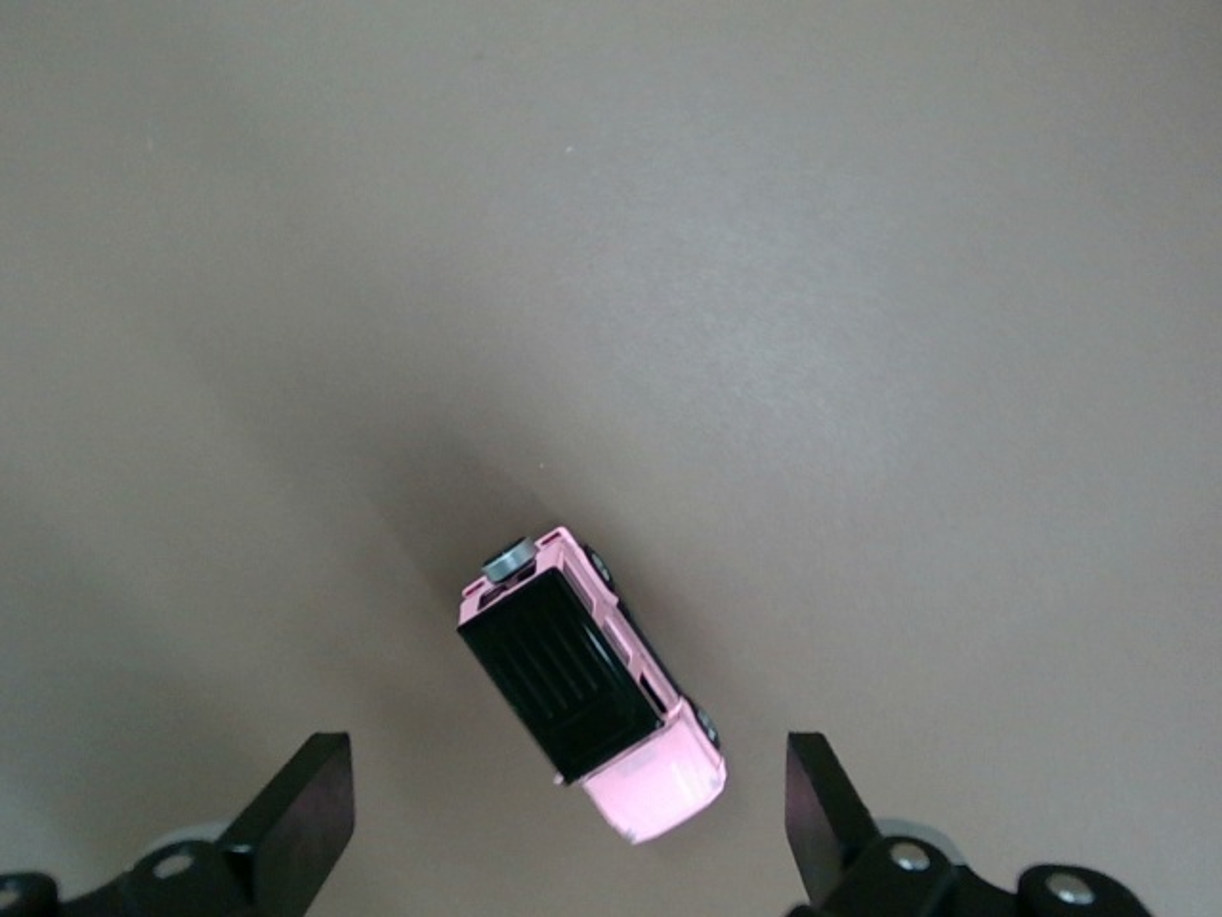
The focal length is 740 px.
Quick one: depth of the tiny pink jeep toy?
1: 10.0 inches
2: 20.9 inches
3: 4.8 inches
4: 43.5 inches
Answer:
1
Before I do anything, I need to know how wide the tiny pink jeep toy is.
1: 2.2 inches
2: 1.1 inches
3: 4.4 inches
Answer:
1
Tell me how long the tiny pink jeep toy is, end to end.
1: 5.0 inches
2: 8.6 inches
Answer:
1
